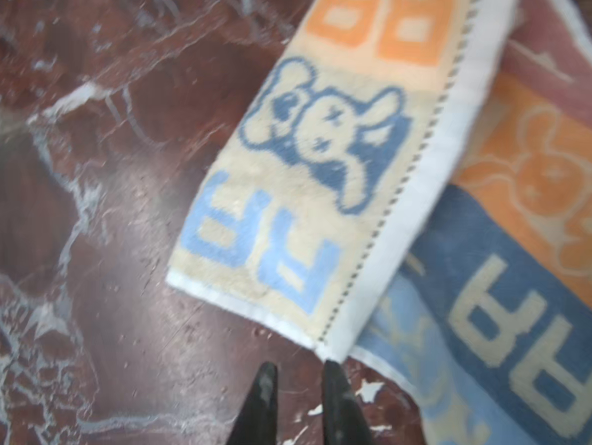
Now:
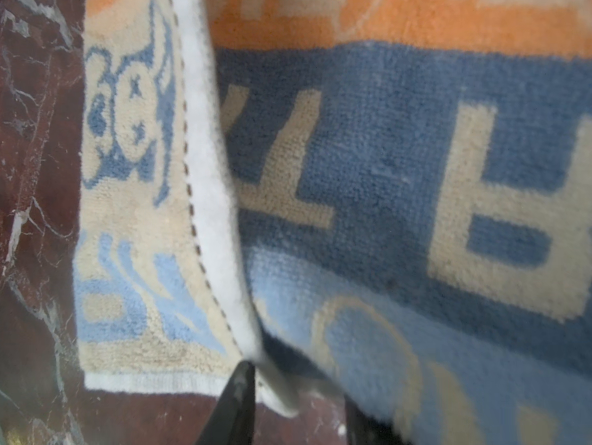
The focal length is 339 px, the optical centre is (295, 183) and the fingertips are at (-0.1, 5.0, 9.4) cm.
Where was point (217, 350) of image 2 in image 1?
[302, 305]
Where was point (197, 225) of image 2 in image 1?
[376, 244]
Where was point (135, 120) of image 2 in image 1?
[322, 136]
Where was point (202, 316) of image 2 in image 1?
[323, 286]
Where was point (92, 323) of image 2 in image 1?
[202, 241]
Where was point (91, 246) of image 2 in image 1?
[240, 191]
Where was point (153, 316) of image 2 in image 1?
[254, 260]
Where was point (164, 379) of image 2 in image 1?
[243, 305]
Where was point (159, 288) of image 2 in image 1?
[303, 255]
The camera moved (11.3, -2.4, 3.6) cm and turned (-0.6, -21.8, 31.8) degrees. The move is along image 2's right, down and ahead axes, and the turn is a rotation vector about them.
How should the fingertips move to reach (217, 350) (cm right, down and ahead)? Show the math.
Same point in image 1: (302, 305)
Lens distortion: small
Corrected for the turn = (302, 305) rotated by (0.6, 21.8, -31.8) degrees = (505, 253)
Disparity in x = 505 - 217 = 288 px
Pixels from centre = 505 - 295 = 210 px
Depth = (focal length * move right - pixels from centre * move ahead) / disparity = (339 * 11.3 - 210 * 3.6) / 288 = (3830.7 - 756) / 288 = 3074.7 / 288 = 10.7 cm
Right of the camera ~ -2.5 cm
Down from the camera ~ 4.9 cm
Offset = (right, down, depth) - fingertips = (-2.5, 4.9, 10.7) - (-0.1, 5.0, 9.4) = (-2.4, -0.1, 1.3) cm
If I closed now, would that point be between the fingertips? maybe
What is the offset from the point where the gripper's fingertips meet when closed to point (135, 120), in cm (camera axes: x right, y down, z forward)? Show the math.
Same point in image 1: (322, 136)
Lens distortion: small
Corrected for the turn = (322, 136) rotated by (0.6, 21.8, -31.8) degrees = (421, 83)
Disparity in x = 421 - 135 = 286 px
Pixels from centre = 421 - 295 = 126 px
Depth = (focal length * move right - pixels from centre * move ahead) / disparity = (339 * 11.3 - 126 * 3.6) / 286 = (3830.7 - 453.6) / 286 = 3377.1 / 286 = 11.8 cm
Right of the camera = (x - centre x) * depth / focal length = (135 - 295) * 11.8 / 339 = -5.6 cm
Down from the camera = (y - centre y) * depth / focal length = (120 - 183) * 11.8 / 339 = -2.2 cm
Offset = (right, down, depth) - fingertips = (-5.6, -2.2, 11.8) - (-0.1, 5.0, 9.4) = (-5.5, -7.2, 2.4) cm
If I closed now, would that point be between the fingertips? no
